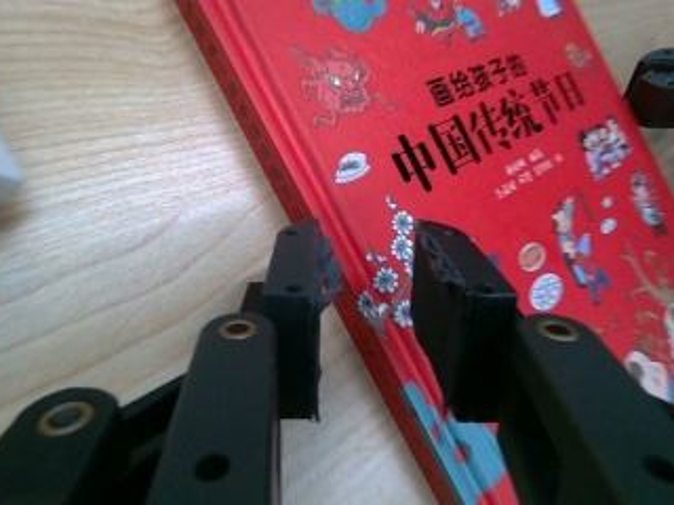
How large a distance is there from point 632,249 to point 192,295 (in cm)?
17.0

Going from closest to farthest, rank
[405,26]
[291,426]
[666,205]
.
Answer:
1. [291,426]
2. [405,26]
3. [666,205]

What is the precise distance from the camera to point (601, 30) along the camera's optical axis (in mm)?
239

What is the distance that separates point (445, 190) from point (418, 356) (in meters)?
0.05

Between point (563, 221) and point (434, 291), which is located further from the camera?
point (563, 221)

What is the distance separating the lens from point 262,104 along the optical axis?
4.41 inches

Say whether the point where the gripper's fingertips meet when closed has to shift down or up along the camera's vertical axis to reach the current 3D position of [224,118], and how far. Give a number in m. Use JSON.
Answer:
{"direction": "up", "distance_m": 0.037}

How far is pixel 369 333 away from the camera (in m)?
0.11

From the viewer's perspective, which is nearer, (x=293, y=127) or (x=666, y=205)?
(x=293, y=127)

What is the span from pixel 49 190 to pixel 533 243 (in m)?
0.14

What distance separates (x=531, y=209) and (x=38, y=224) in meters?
0.14

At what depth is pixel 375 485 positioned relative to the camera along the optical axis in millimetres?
117

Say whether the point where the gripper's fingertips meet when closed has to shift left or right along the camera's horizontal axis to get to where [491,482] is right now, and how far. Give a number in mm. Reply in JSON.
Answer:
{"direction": "right", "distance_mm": 31}

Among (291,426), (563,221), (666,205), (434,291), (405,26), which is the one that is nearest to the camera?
(434,291)

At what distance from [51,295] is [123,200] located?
25mm

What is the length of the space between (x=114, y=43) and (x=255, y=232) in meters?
0.06

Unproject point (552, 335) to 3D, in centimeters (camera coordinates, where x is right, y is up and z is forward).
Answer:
(3.3, -1.3, 7.0)

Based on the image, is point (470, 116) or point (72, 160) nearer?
point (72, 160)

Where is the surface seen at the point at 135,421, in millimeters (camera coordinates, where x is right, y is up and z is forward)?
(-27, -23, 61)

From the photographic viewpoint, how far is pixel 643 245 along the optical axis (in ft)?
0.61

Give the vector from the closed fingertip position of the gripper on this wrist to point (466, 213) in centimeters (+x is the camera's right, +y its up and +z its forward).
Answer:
(3.2, 1.3, 2.3)

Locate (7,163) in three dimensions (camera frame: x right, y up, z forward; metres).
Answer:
(-0.059, 0.016, 0.080)

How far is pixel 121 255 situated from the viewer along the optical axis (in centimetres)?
9.9

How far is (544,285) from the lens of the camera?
14.9 cm

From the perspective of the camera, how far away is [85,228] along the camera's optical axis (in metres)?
0.10

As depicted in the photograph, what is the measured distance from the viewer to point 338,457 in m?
0.11

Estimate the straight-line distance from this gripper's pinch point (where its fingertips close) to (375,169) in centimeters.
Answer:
2.4
